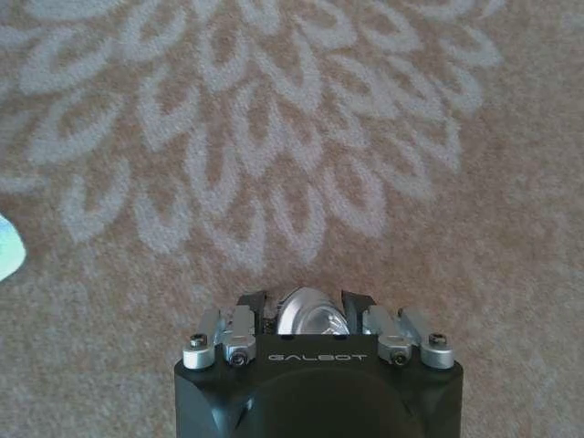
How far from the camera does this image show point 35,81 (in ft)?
0.726

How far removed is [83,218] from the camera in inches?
8.49

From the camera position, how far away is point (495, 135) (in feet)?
0.934

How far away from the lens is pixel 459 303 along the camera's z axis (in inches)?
10.04

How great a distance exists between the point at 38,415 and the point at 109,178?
13.9 centimetres

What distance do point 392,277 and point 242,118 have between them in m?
0.152

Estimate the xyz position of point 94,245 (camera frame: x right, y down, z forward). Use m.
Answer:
(-0.116, 0.014, 0.214)

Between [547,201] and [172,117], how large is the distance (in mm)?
295

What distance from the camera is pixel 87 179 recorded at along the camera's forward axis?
220mm

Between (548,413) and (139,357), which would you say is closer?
(139,357)

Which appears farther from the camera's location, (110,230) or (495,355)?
(495,355)

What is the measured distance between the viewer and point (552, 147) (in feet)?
0.964

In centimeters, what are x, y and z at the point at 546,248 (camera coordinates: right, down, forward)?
(20.4, 2.0, 27.7)

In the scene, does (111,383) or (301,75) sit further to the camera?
(301,75)

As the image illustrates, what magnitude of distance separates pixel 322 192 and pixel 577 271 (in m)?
0.216

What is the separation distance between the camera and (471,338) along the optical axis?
253 millimetres

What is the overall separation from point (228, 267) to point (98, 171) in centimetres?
10.1

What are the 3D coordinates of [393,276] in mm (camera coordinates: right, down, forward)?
(75, 37, 249)

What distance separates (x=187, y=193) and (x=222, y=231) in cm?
3.3

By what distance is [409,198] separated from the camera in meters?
0.261

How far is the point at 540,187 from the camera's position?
0.285 m
